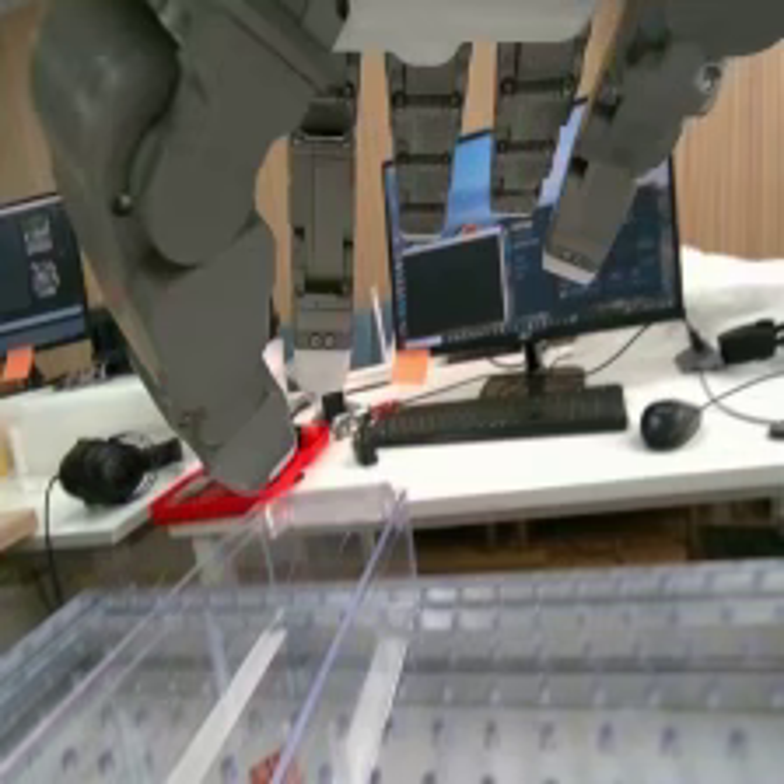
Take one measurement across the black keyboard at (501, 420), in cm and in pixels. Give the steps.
Actual span ≈ 43.0 cm
Edges: (353, 440), (624, 404)
Span in the image = sqrt((624 - 353)^2 + (440 - 404)^2) = 273 px
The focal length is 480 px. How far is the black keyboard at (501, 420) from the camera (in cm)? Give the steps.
Depth = focal length * actual span / span in the image = 480 * 43.0 / 273 = 75.6 cm
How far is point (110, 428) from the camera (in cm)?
110.1
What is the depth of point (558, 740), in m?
0.21
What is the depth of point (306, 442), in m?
0.88
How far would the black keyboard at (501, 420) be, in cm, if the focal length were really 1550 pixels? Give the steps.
Depth = focal length * actual span / span in the image = 1550 * 43.0 / 273 = 244.1 cm
